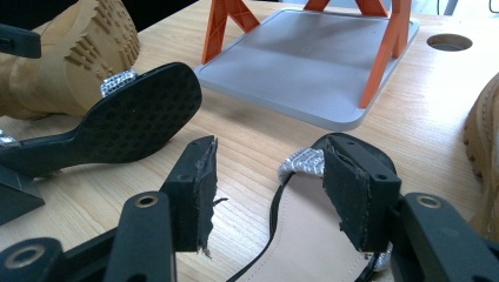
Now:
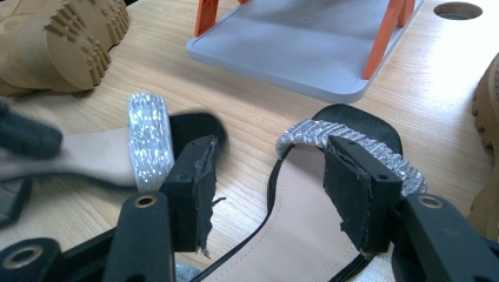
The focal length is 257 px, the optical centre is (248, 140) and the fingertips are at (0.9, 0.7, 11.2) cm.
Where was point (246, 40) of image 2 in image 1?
[250, 68]
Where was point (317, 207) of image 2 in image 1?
[316, 232]
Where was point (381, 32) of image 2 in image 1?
[378, 62]
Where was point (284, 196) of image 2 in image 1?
[285, 221]
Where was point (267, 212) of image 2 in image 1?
[270, 236]
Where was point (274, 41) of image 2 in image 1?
[277, 69]
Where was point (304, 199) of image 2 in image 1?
[304, 223]
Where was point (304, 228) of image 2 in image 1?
[304, 252]
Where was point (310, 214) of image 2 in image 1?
[310, 239]
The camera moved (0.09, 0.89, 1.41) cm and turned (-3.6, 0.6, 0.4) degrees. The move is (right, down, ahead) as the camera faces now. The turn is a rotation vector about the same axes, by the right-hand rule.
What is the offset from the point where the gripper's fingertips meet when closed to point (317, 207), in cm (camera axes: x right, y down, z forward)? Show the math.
In image 1: (316, 232)
Lens distortion: small
Without the rotation = (316, 232) rotated by (3.6, -0.6, -0.4) degrees = (312, 213)
Shift in y = 213 - 207 = 6 px, too small to triangulate
Depth by eye ≈ 17.1 cm
Right of the camera = (x - centre x) · depth / focal length = (317 - 248) · 17.1 / 257 = 4.6 cm
Down from the camera = (y - centre y) · depth / focal length = (207 - 140) · 17.1 / 257 = 4.5 cm
From the fingertips = (right, down, depth) - fingertips = (4.6, 4.5, 17.1) - (0.9, 0.7, 11.2) = (3.7, 3.8, 5.9) cm
Between the fingers? no
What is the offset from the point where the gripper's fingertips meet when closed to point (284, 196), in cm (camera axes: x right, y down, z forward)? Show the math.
In image 1: (285, 221)
Lens distortion: small
Without the rotation = (285, 221) rotated by (3.6, -0.6, -0.4) degrees = (282, 203)
Shift in y = 203 - 196 = 7 px, too small to triangulate
Depth by eye ≈ 17.5 cm
Right of the camera = (x - centre x) · depth / focal length = (284 - 248) · 17.5 / 257 = 2.5 cm
Down from the camera = (y - centre y) · depth / focal length = (196 - 140) · 17.5 / 257 = 3.8 cm
From the fingertips = (right, down, depth) - fingertips = (2.5, 3.8, 17.5) - (0.9, 0.7, 11.2) = (1.6, 3.1, 6.3) cm
Between the fingers? no
